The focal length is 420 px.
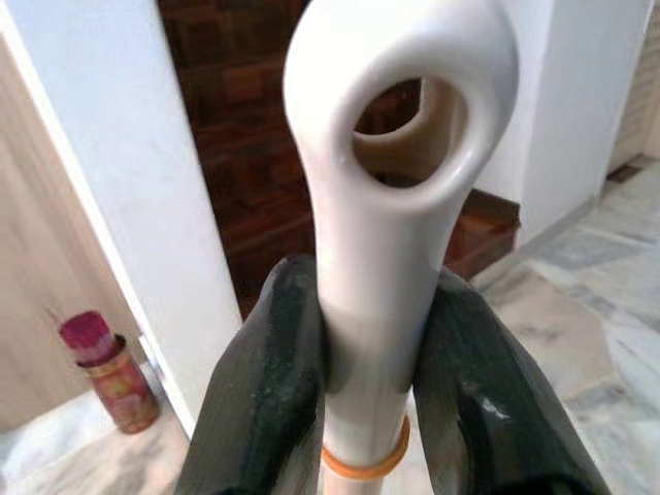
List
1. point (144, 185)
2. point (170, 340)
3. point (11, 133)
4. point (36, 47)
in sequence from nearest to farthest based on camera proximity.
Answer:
point (36, 47), point (144, 185), point (170, 340), point (11, 133)

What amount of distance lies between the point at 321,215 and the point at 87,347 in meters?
0.97

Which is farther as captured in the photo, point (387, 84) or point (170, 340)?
point (170, 340)

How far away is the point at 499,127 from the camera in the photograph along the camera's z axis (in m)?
0.07

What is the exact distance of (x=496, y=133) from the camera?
0.07m

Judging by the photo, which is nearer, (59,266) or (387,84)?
(387,84)

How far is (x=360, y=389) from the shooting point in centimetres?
8.1

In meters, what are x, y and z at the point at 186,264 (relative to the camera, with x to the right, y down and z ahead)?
(-0.232, 0.028, 0.646)

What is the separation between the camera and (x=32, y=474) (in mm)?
933

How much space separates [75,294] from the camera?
3.262ft

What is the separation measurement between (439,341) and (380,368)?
0.01m

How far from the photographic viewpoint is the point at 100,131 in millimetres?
507

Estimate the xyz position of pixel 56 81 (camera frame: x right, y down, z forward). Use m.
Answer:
(-0.310, -0.182, 0.461)

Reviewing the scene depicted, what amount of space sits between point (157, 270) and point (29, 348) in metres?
0.61

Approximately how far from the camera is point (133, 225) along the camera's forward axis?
1.895ft

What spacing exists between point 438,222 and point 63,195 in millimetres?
1032

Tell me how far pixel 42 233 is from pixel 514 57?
1.06 meters

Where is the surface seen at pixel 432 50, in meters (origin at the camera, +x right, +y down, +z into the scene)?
(0.014, -0.028, 0.060)

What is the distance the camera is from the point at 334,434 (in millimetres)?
96

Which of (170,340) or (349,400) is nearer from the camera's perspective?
(349,400)

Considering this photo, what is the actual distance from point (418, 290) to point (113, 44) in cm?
54.5

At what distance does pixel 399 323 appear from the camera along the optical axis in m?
0.07

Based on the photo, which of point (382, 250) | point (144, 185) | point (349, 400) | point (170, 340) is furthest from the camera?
point (170, 340)
